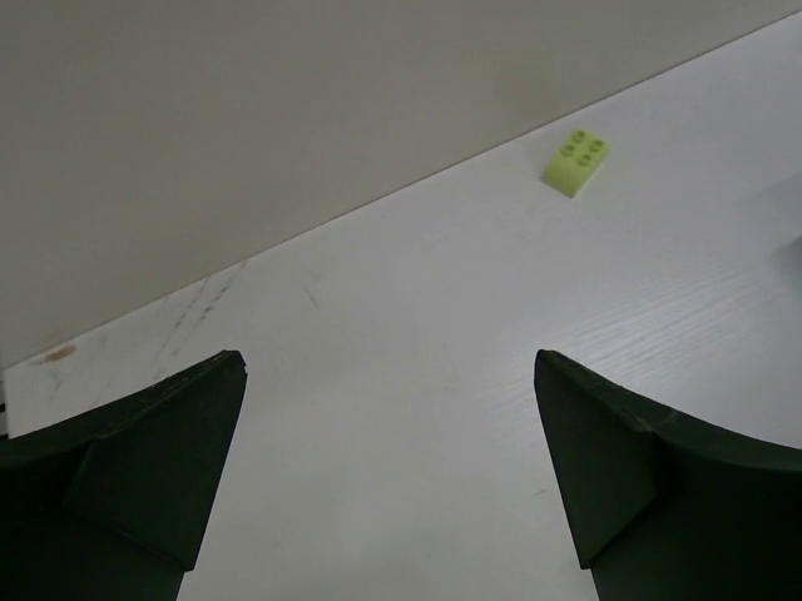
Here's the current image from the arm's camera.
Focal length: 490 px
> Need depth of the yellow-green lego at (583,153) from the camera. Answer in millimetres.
399 mm, roughly.
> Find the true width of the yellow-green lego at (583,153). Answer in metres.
roughly 0.033 m
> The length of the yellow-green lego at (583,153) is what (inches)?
Probably 2.0 in.
